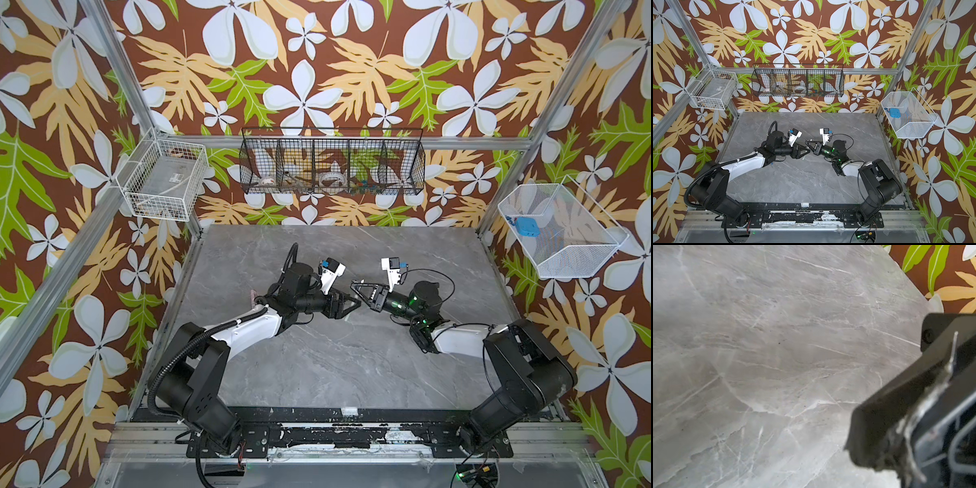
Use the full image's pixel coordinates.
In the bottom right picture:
Query: Is the distance from the camera to the surface at <742, 446> greater than the distance to the surface at <687, 257>?
Result: no
Query: Which one is deeper in the image, the surface at <932, 267> or the surface at <829, 275>?
Result: the surface at <932, 267>
Query: What's the range from the camera to the surface at <846, 277>, in inches?
Result: 17.9 inches
Query: How much distance separates the camera from the surface at <733, 266>, in inches?
Result: 14.2 inches
Query: Tell me the distance between the camera and the surface at <895, 282>. I need it in inches.
Result: 20.8 inches
Query: Taking depth into account, what's the distance between the surface at <932, 267> and the surface at <829, 275>, in inches?
Result: 11.9 inches
